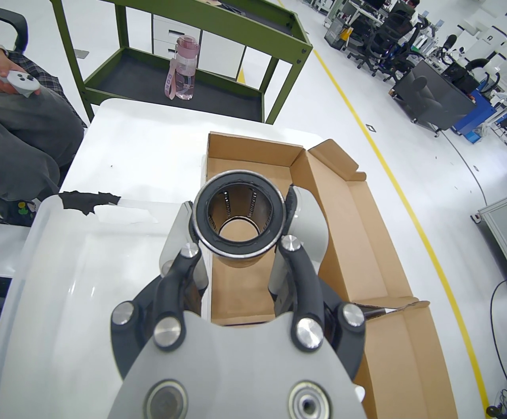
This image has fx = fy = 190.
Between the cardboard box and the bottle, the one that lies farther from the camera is the bottle.
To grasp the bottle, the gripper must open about 3 inches.
